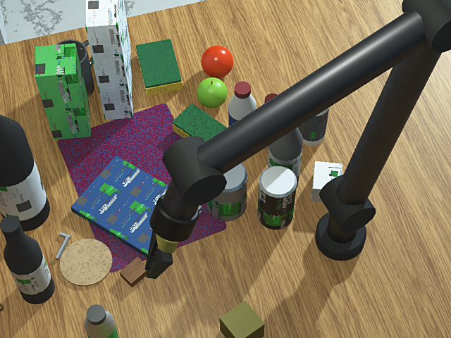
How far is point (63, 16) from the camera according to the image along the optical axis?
308.8 centimetres

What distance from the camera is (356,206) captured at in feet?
4.733

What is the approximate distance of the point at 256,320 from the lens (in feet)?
4.762

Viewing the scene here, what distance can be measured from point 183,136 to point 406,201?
1.460ft

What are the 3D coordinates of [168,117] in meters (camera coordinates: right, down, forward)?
(-0.113, -0.104, 1.748)

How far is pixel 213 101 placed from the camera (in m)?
1.723

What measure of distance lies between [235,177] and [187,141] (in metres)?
0.311

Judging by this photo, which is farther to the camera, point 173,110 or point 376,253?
point 173,110

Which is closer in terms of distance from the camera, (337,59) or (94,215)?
(337,59)

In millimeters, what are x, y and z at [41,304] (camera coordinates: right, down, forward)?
(-321, 237, 1528)

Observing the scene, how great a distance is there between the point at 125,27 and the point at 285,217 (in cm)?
49.4

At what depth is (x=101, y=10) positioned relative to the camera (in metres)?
1.538

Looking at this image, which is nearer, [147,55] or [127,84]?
[127,84]

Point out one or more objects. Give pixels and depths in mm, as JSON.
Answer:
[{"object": "hex key", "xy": [63, 244], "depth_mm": 1584}, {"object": "book", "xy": [122, 203], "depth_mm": 1619}]

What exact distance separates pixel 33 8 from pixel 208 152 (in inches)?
81.69

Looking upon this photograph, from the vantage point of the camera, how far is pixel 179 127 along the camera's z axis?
66.80 inches

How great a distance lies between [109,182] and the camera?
1644 millimetres

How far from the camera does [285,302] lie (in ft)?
5.008
